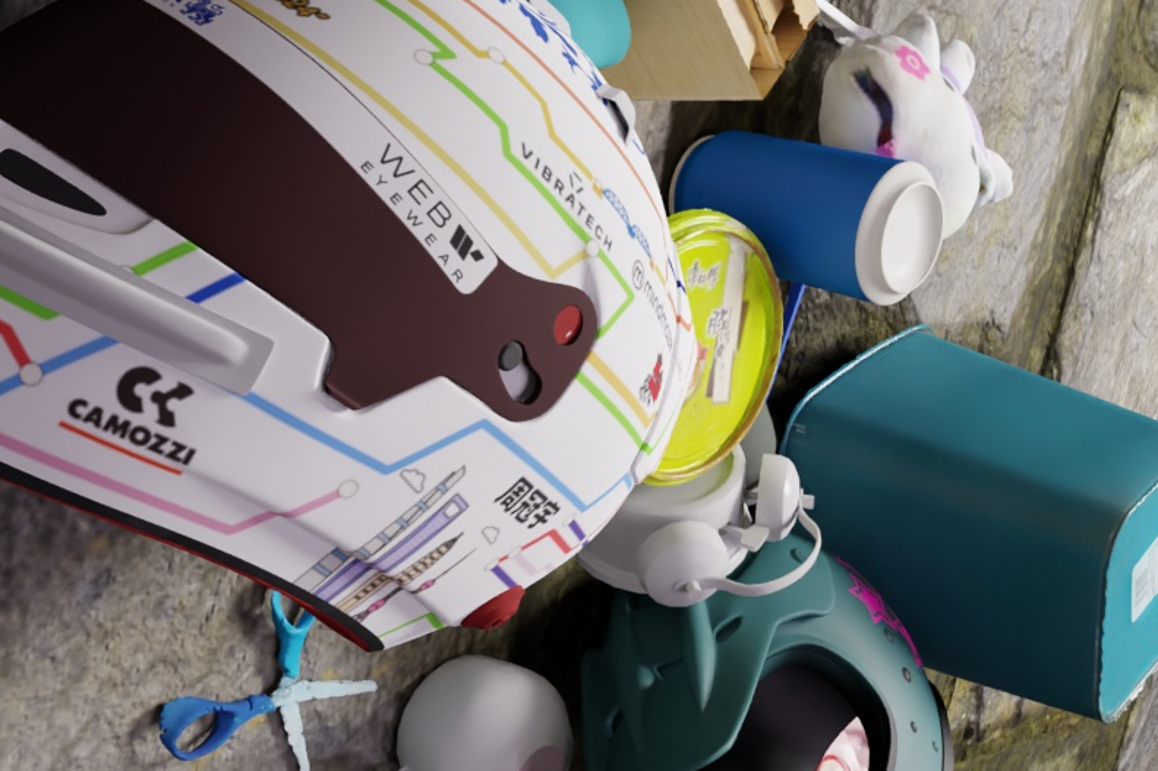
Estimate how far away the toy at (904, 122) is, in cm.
84.9
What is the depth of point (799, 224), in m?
0.72
